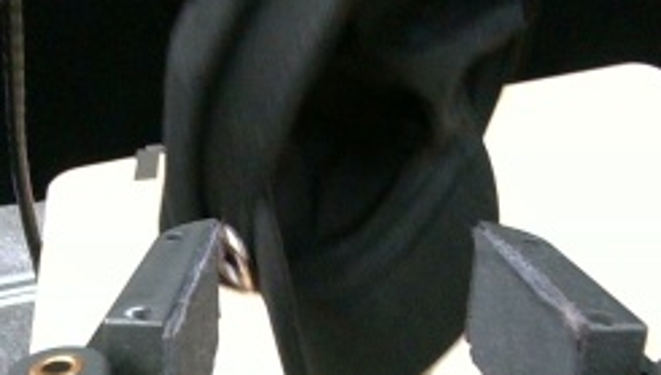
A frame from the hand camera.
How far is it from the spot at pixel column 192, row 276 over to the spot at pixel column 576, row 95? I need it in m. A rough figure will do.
Estimated: 0.57 meters.
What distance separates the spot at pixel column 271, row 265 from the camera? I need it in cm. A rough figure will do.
Around 18 centimeters.
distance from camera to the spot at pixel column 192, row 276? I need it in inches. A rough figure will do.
I'd say 3 inches.
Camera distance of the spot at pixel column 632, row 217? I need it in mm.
Its depth is about 453 millimeters.
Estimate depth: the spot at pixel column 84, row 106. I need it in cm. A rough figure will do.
Close to 104 centimeters.
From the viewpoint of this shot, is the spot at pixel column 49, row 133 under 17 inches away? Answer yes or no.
No
